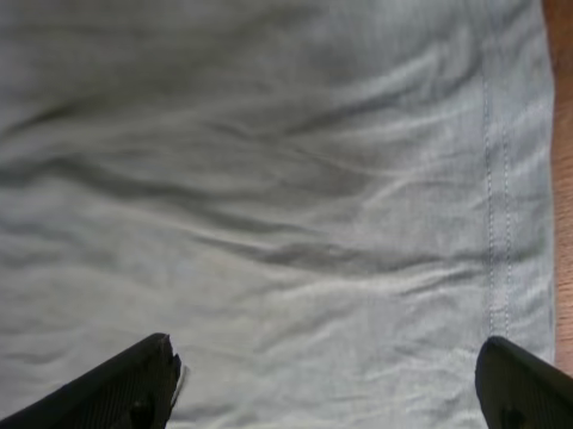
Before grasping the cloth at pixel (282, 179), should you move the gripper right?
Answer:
no
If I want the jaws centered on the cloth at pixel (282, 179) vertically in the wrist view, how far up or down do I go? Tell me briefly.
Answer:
Offset is 1.8 cm up.
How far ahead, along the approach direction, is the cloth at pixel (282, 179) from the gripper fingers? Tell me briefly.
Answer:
Estimated 7.7 cm.
